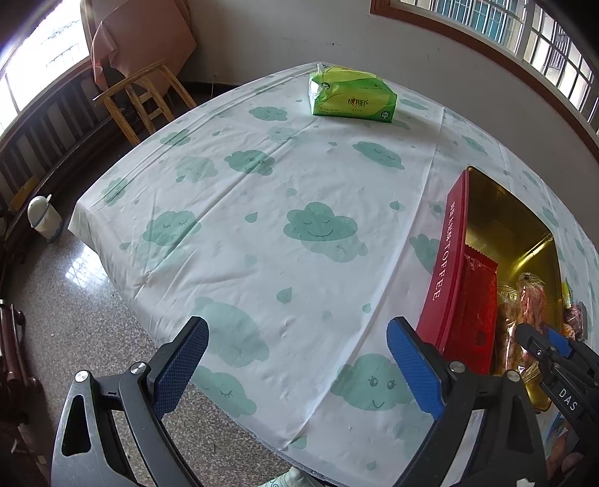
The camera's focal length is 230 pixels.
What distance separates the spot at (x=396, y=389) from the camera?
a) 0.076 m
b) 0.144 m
b) 0.144 m
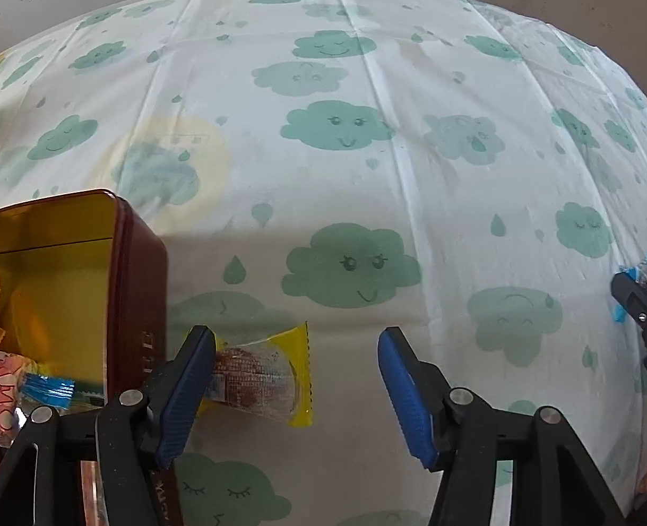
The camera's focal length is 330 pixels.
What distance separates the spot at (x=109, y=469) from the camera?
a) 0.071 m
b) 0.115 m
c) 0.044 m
c) 0.044 m
